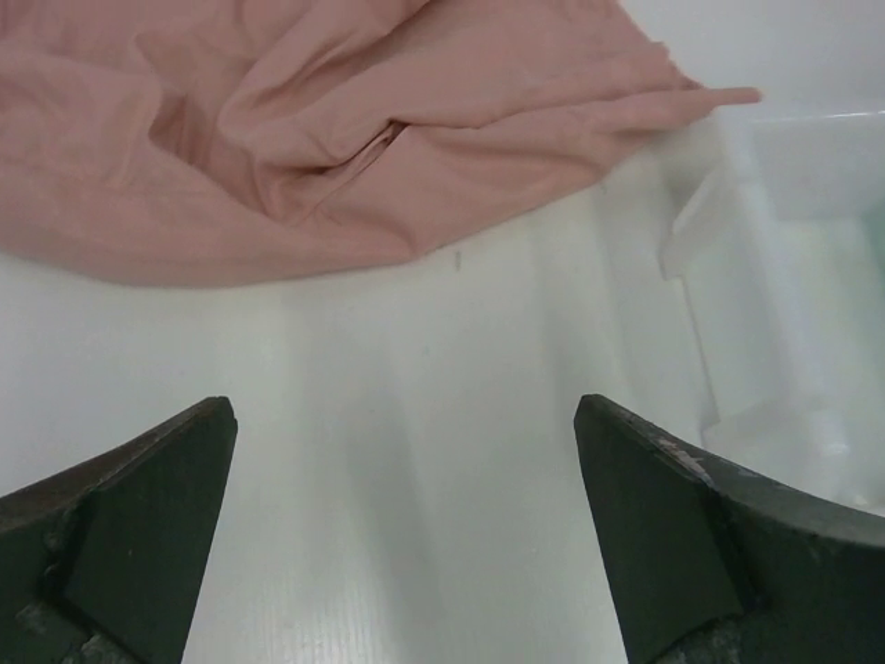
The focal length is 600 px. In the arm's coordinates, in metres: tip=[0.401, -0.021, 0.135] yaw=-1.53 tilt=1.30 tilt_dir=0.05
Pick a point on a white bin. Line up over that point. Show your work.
White bin: pixel (784, 275)
Spot straight below the gripper: (422, 488)
Gap right in the picture ≈ 0.133 m
Gap up in the picture ≈ 0.060 m
Picture right, in the arm's axes = (cos(yaw), sin(yaw)) = (cos(-1.53), sin(-1.53)) = (0.041, -0.999)
Picture up, in the arm's axes = (-sin(yaw), cos(yaw)) = (0.999, 0.041)
Move = gap right × picture right + gap up × picture up = 0.133 × (0.041, -0.999) + 0.060 × (0.999, 0.041) = (0.065, -0.130) m
Goal = tip + move = (0.401, -0.021) + (0.065, -0.130) = (0.466, -0.151) m
Distance to move = √(0.065² + (-0.130)²) = 0.145 m
Lined up already (within 0.02 m)? 0.145 ≥ 0.02, so no
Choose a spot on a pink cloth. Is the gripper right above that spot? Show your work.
Pink cloth: pixel (231, 125)
Spot straight below the gripper: (422, 488)
Gap right in the picture ≈ -0.089 m
Gap up in the picture ≈ 0.169 m
Picture right, in the arm's axes = (cos(yaw), sin(yaw)) = (cos(-1.53), sin(-1.53)) = (0.041, -0.999)
Picture up, in the arm's axes = (-sin(yaw), cos(yaw)) = (0.999, 0.041)
Move = gap right × picture right + gap up × picture up = -0.089 × (0.041, -0.999) + 0.169 × (0.999, 0.041) = (0.165, 0.096) m
Goal = tip + move = (0.401, -0.021) + (0.165, 0.096) = (0.566, 0.075) m
Distance to move = √(0.165² + 0.096²) = 0.191 m
Lined up (within 0.02 m)? 0.191 ≥ 0.02, so no
